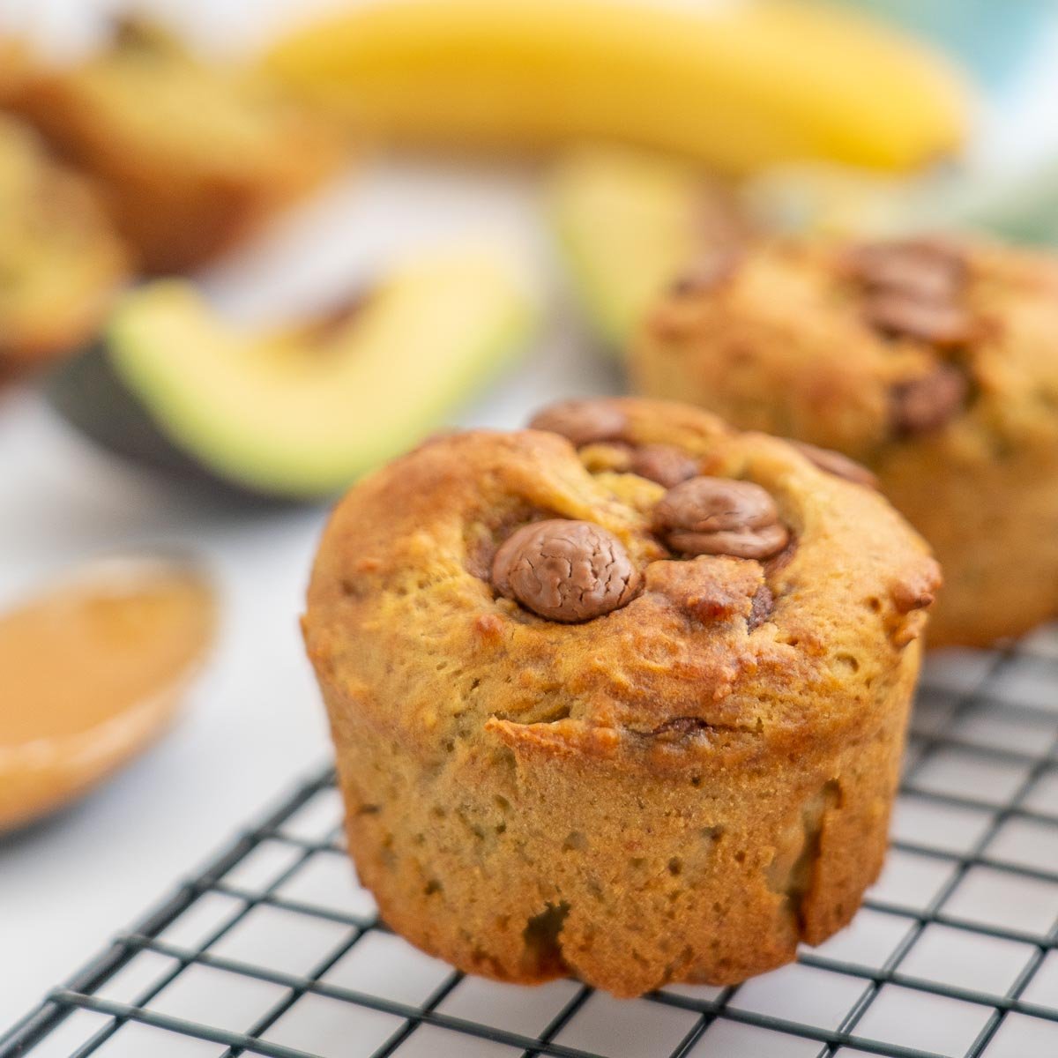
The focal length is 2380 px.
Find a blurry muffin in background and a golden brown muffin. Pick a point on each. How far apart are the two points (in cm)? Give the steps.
Blurry muffin in background: pixel (180, 142), depth ≈ 44.8 cm
Golden brown muffin: pixel (617, 695), depth ≈ 26.4 cm
Difference across the image ≈ 11.8 cm
Depth difference = 44.8 - 26.4 = 18.4 cm
Straight-line distance = √(difference across the image² + depth difference²) = √(11.8² + 18.4²) = 21.9 cm
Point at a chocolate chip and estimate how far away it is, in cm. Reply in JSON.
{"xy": [565, 570], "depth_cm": 27.0}
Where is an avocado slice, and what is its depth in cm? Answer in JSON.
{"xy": [295, 376], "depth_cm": 41.6}
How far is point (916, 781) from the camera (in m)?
0.32
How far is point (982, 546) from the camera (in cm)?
31.9
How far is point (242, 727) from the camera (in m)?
0.35
